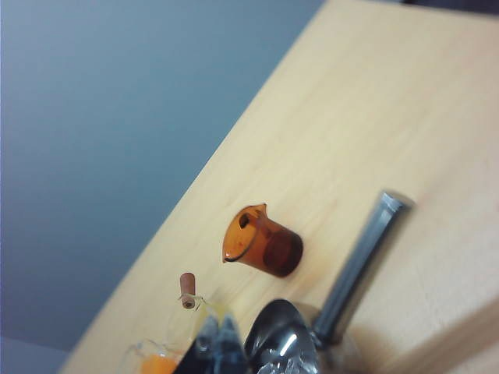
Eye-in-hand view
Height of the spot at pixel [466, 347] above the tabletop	0.0 centimetres
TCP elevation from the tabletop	17.1 centimetres
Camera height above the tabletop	22.3 centimetres
